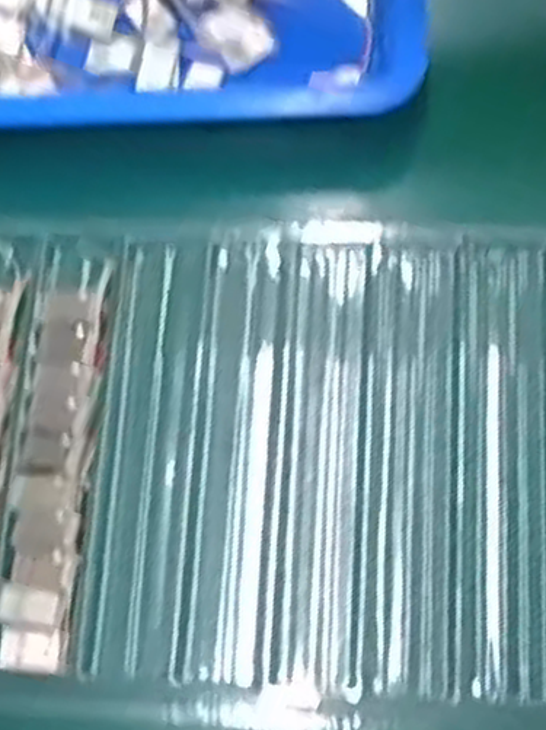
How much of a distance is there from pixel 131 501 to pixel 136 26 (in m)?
0.18

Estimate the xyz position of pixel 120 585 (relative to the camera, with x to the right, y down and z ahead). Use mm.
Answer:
(-47, 67, 331)

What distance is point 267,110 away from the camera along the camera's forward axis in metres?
0.38

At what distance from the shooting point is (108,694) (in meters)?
0.32

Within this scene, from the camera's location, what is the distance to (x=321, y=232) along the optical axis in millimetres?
374

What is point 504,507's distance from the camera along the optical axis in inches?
13.50

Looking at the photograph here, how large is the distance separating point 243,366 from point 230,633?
0.286 feet

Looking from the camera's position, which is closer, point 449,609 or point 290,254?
point 449,609

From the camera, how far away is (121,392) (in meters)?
0.36

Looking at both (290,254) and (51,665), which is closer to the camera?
(51,665)

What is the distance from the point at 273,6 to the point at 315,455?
0.555 feet

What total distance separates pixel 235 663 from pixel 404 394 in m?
0.10

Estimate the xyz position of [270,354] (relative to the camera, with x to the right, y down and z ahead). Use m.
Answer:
(-0.001, -0.003, 0.364)

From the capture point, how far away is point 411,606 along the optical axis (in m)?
0.33

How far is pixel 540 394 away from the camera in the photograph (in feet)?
1.17

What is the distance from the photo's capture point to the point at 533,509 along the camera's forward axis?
0.34 m

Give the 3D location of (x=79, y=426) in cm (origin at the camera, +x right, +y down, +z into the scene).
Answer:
(-6.2, 2.0, 35.1)

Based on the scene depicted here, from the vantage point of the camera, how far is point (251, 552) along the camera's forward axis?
0.34m

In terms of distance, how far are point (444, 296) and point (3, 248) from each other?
149 mm

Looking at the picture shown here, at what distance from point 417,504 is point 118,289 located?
12.1cm
